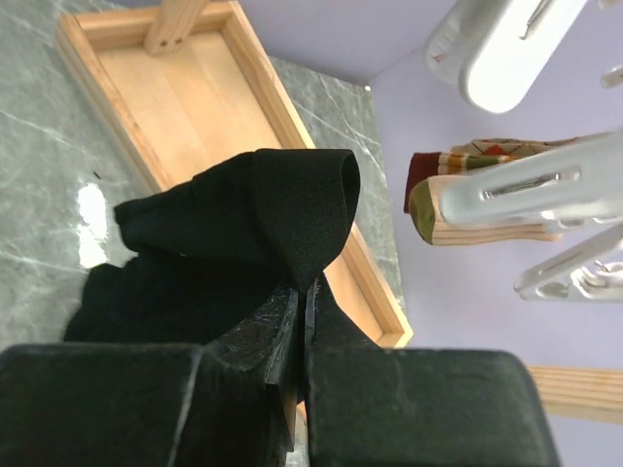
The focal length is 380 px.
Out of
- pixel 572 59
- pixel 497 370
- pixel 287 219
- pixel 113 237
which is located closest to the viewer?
pixel 497 370

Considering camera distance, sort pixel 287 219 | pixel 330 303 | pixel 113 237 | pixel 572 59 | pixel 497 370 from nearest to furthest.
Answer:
pixel 497 370 → pixel 330 303 → pixel 287 219 → pixel 113 237 → pixel 572 59

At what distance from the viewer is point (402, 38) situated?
2.180 ft

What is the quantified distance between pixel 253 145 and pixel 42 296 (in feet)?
1.042

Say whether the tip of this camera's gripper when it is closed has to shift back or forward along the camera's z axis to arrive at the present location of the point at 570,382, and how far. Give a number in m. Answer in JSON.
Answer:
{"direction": "forward", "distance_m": 0.191}

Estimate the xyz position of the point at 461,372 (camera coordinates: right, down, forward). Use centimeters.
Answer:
(1.2, 1.2, 3.2)

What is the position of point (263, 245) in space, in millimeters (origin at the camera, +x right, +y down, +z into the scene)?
(-20, 5, 139)

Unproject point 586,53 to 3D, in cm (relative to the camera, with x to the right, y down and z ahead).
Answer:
(36.3, -24.2, 51.2)

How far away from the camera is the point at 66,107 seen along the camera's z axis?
41.6 centimetres

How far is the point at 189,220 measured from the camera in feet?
0.536

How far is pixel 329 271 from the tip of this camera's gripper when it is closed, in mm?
445

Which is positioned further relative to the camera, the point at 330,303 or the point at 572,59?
the point at 572,59

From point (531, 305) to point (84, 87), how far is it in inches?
24.95

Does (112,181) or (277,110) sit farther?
(277,110)

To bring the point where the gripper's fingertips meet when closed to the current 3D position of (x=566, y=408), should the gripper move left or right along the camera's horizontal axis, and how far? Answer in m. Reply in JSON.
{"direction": "right", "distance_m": 0.221}

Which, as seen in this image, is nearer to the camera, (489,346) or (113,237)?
(113,237)

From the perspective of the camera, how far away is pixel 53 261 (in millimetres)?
381

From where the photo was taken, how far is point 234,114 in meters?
0.545

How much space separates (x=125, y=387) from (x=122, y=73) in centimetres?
52.0

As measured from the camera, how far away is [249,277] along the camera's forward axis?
0.150 metres

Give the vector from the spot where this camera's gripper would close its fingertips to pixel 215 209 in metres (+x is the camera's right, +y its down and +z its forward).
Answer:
(-0.037, -0.027, 0.006)

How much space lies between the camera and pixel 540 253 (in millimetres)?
533

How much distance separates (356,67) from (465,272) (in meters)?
0.431

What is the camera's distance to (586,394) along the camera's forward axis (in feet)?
1.057

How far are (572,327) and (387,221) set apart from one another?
0.331 metres

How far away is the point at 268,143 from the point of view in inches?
22.53

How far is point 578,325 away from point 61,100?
26.93 inches
